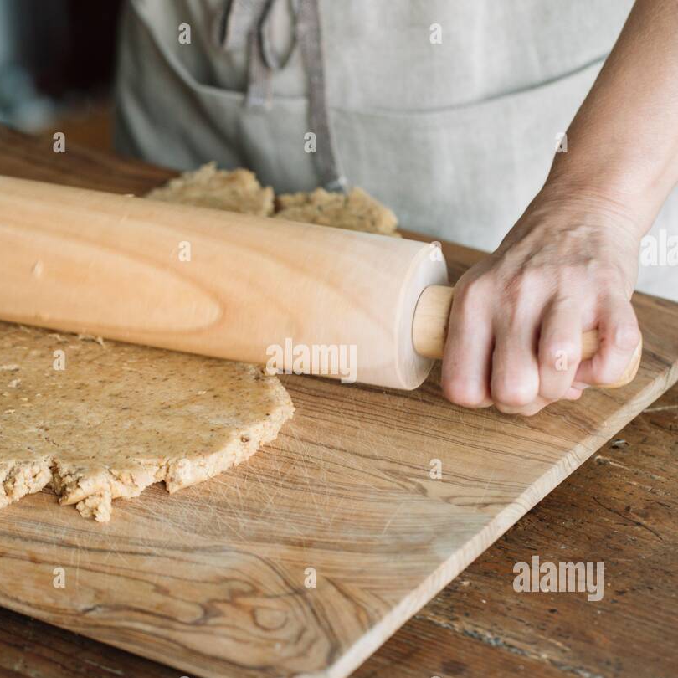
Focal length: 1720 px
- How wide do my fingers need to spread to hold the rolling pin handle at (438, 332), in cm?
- For the rolling pin handle at (438, 332), the width is 3.0 cm.
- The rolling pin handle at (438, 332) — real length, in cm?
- The true length of the rolling pin handle at (438, 332), not its pixel size, is 10.5 cm.
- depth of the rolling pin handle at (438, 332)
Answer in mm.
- From the viewpoint of this photo, the rolling pin handle at (438, 332) is 785 mm away.
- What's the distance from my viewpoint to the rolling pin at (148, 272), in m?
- In this image, the depth of the rolling pin at (148, 272) is roughly 0.822 m.
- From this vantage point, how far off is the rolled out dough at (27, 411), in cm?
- The camera sees the rolled out dough at (27, 411) at a depth of 78.9 cm.
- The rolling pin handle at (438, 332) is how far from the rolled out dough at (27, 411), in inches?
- The rolling pin handle at (438, 332) lies at a distance from the rolled out dough at (27, 411) of about 7.5 in.
